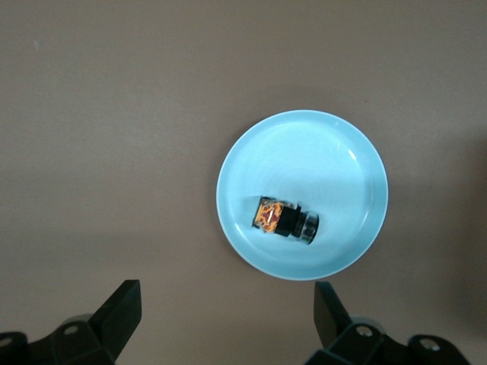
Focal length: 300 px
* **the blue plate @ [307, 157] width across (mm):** 187
